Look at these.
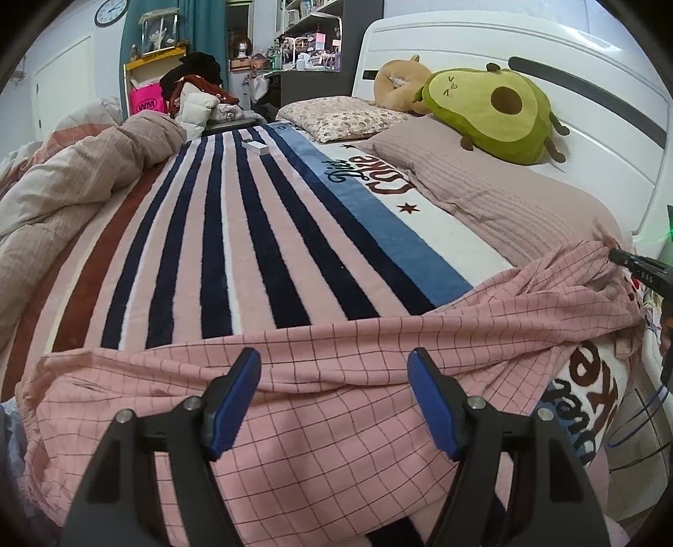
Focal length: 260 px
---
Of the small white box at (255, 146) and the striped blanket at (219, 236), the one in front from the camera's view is the striped blanket.
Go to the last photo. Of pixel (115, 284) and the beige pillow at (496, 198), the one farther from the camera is the beige pillow at (496, 198).
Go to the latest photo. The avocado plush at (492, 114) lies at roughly 43 cm from the camera.
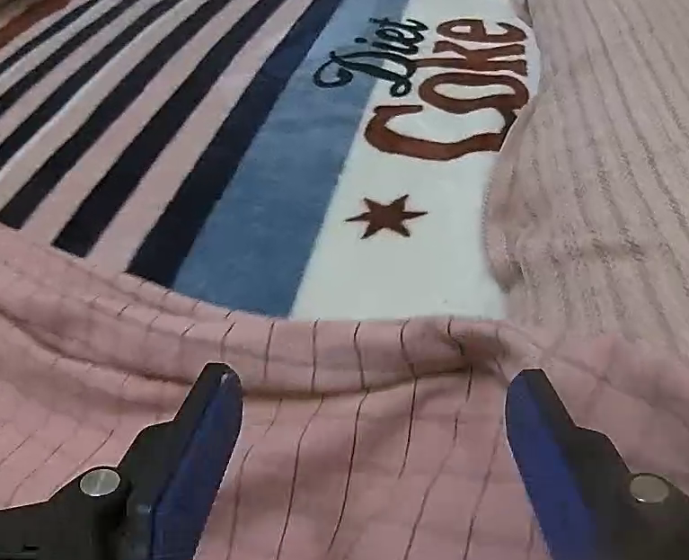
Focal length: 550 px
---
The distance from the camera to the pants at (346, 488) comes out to 15 cm.
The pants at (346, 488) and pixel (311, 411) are 3 cm apart.
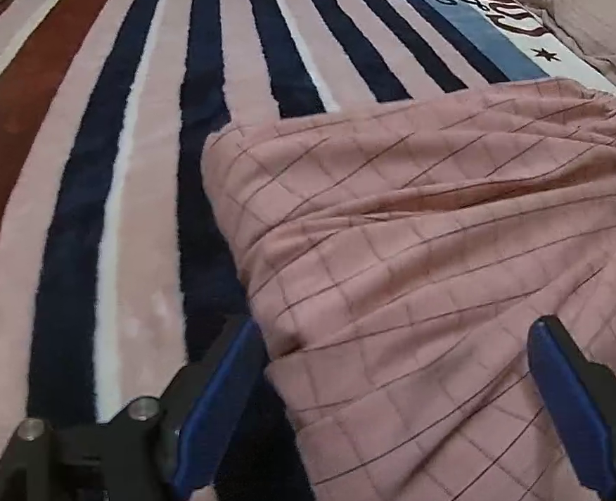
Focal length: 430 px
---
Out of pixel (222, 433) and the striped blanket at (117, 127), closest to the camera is pixel (222, 433).
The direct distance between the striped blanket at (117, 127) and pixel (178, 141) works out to 5 cm.
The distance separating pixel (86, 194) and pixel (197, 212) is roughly 7 cm.
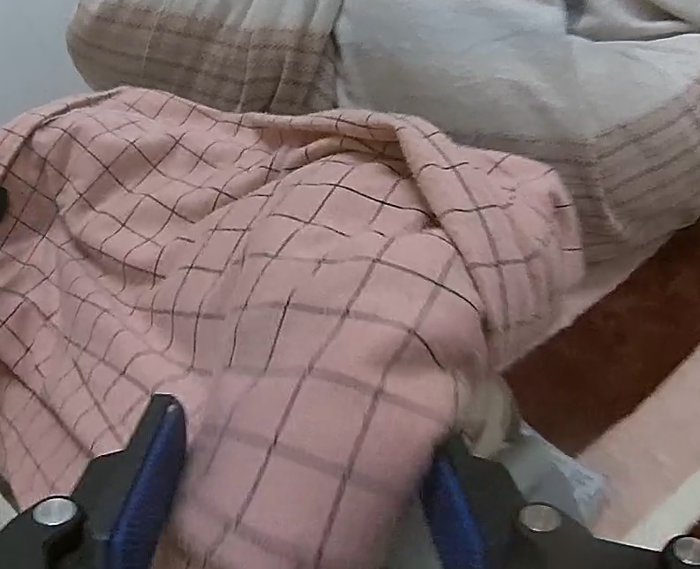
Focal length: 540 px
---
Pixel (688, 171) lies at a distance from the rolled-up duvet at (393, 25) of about 22 cm.
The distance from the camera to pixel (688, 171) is 31 cm.
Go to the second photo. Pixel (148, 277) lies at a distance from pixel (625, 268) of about 23 cm.
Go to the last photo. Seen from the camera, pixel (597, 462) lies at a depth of 26 cm.
